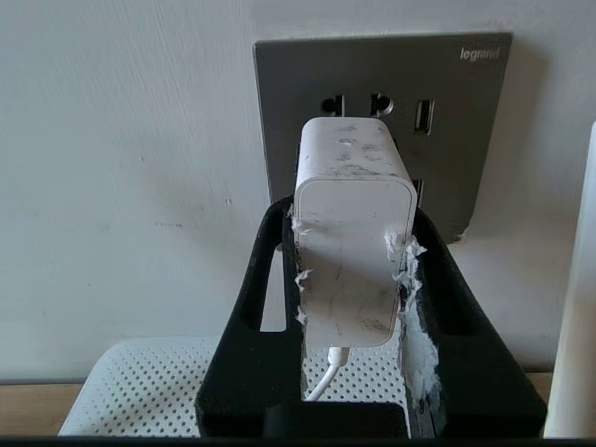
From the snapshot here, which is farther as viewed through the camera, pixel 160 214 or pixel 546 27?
pixel 160 214

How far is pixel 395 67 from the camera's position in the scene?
0.483 feet

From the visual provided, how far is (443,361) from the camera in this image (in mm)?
74

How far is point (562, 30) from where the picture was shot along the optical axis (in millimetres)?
158

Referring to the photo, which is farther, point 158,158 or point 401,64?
point 158,158

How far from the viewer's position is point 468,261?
219mm

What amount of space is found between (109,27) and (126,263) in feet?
0.380

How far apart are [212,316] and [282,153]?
0.119 meters

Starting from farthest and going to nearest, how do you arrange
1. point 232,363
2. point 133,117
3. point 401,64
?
point 133,117
point 401,64
point 232,363

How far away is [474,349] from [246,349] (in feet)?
0.146

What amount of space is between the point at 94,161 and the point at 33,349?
5.61 inches

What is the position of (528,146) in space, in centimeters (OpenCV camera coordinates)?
(10.7, -3.6, 18.2)

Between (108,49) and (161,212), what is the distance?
75mm

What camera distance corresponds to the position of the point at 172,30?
0.520 feet

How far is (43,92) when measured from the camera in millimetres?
175

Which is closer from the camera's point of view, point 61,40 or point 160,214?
point 61,40

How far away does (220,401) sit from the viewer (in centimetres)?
6.8

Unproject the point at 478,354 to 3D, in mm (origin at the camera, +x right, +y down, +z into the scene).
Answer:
(35, 25, 76)

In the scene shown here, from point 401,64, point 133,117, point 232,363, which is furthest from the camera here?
point 133,117

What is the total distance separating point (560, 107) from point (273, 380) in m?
0.178

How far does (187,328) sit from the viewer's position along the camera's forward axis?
0.243m

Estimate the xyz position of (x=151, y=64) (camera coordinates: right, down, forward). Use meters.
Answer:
(-0.060, -0.065, 0.166)

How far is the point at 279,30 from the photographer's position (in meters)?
0.157
